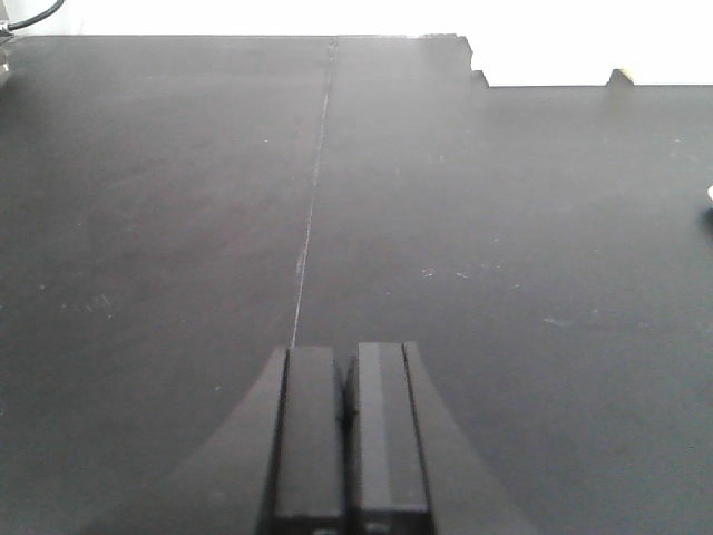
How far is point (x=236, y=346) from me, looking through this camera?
Looks like 11.8 in.
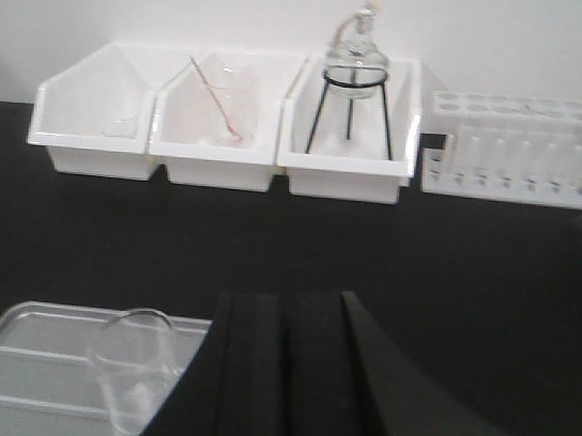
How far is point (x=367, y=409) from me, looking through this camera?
Looks like 3.1 in.
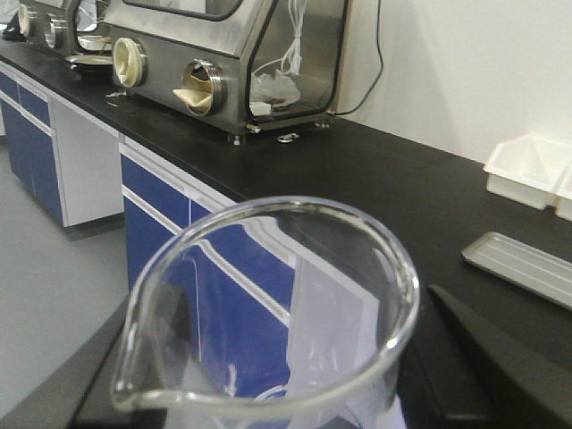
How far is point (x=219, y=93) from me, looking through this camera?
Looks like 45.3 in.
